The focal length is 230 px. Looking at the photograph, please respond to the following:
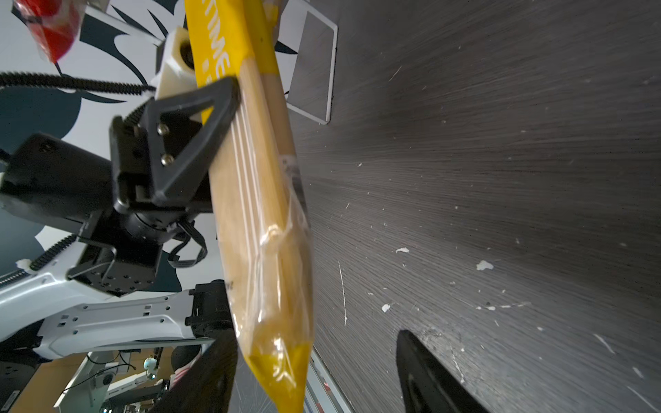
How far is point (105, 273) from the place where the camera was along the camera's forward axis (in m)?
0.241

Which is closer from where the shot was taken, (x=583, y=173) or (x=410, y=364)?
(x=410, y=364)

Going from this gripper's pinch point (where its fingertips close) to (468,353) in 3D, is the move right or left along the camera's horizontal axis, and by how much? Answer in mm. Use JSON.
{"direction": "right", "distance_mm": 117}

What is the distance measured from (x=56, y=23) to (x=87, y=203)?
6.38 inches

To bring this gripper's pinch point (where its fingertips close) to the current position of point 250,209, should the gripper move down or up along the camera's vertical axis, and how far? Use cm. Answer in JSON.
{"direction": "up", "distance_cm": 5.0}

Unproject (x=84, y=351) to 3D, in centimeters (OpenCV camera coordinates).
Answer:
(-36.9, 21.3, 36.8)

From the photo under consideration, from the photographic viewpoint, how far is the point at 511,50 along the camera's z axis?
188 millimetres

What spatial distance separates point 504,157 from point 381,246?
0.139 m

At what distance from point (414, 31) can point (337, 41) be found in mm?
220

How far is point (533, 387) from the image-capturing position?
0.143 m

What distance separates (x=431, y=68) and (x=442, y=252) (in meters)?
0.187

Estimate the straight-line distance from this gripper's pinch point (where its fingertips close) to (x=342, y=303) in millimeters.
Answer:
226

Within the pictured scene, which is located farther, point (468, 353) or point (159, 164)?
point (468, 353)

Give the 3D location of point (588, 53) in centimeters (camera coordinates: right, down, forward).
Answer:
(17.6, -9.4, 15.0)

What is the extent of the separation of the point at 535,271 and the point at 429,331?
92 millimetres

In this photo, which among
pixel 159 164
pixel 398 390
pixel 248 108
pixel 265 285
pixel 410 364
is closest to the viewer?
pixel 410 364

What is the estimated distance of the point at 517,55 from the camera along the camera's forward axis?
184mm

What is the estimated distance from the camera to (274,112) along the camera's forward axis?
0.125 meters

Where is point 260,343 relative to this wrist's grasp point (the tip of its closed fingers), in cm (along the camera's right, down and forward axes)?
(-2.4, 0.5, 0.8)

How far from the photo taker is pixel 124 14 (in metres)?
0.528

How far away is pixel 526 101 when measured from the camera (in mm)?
173

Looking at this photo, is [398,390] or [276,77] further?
[398,390]

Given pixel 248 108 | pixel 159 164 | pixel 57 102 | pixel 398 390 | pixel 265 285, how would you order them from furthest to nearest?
pixel 57 102 → pixel 398 390 → pixel 159 164 → pixel 248 108 → pixel 265 285

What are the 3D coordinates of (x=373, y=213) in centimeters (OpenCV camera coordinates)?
(7.1, 0.6, 29.0)

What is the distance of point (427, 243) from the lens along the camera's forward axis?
8.64 inches

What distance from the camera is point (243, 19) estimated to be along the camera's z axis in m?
0.136

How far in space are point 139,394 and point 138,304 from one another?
1004 millimetres
